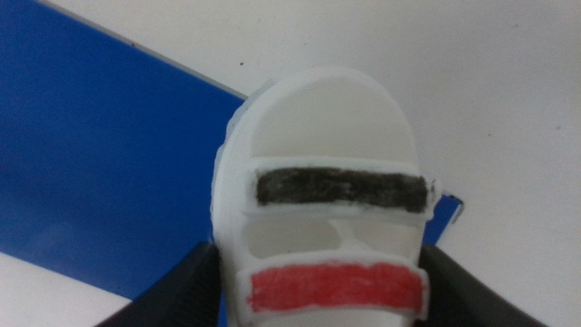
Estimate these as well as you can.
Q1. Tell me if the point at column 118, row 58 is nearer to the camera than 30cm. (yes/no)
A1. yes

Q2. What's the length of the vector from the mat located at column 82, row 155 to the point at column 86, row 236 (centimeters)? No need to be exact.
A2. Estimated: 4cm.

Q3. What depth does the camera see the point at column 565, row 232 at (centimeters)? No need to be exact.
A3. Around 19cm.

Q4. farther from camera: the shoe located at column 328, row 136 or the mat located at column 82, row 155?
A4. The mat is deeper.

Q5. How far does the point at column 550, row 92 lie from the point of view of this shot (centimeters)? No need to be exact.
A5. The depth is 18cm.

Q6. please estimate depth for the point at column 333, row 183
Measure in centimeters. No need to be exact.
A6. Depth: 9cm.

